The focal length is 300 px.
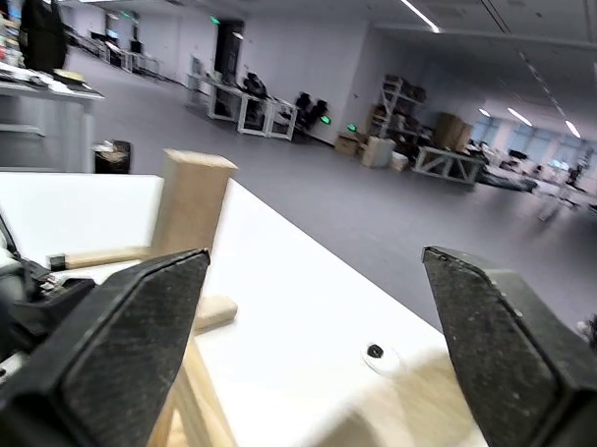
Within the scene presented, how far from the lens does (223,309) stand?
1.253 ft

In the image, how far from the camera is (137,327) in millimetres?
64

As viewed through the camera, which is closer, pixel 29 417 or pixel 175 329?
pixel 29 417

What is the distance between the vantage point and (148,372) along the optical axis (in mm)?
67

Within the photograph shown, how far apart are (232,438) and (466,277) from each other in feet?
0.35

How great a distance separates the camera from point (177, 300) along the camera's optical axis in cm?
8.1

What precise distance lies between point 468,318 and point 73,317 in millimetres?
86

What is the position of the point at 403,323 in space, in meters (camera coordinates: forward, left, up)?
(0.452, -0.163, -0.155)

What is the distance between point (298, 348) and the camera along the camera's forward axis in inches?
14.44

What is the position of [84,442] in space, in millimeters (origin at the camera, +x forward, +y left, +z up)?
(51, 38, -39)

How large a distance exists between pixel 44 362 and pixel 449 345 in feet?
0.30

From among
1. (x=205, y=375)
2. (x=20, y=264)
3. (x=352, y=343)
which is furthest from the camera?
(x=352, y=343)

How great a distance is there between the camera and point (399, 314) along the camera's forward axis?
18.58 inches

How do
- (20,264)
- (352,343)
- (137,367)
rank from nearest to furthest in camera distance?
(137,367) → (20,264) → (352,343)

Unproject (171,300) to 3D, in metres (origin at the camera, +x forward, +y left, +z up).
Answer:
(0.078, 0.033, -0.020)

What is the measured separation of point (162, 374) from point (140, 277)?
0.03m

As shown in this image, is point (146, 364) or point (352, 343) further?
point (352, 343)

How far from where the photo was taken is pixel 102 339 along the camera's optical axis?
0.06 meters

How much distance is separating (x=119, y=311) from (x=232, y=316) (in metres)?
0.35

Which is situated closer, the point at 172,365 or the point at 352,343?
the point at 172,365

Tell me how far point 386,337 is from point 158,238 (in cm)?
34.4

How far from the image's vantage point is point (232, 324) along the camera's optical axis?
1.253ft

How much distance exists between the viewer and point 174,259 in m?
0.08
